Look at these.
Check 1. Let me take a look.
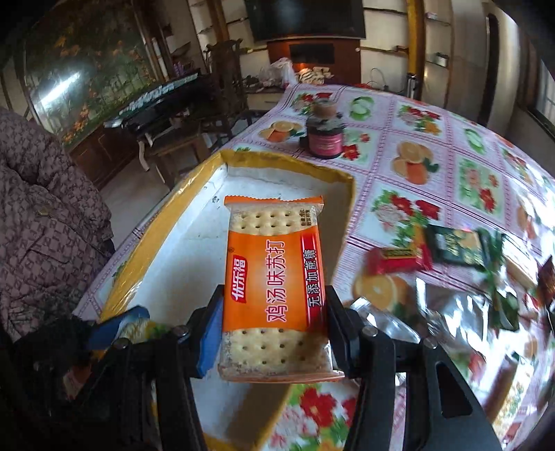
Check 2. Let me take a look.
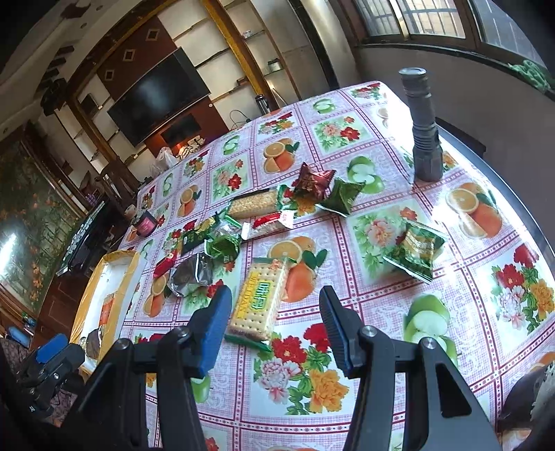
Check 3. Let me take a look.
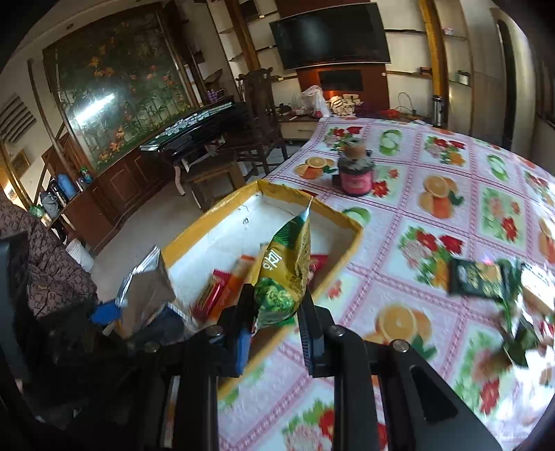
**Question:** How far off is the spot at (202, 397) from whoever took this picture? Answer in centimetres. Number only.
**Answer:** 4.4

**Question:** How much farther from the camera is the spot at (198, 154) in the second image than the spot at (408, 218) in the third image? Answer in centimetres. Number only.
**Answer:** 30.0

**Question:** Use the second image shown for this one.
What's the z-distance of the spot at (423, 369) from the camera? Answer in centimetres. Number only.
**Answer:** 5.1

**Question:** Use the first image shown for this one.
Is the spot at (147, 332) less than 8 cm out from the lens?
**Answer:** no

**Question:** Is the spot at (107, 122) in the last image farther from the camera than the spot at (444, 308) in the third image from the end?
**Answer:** yes

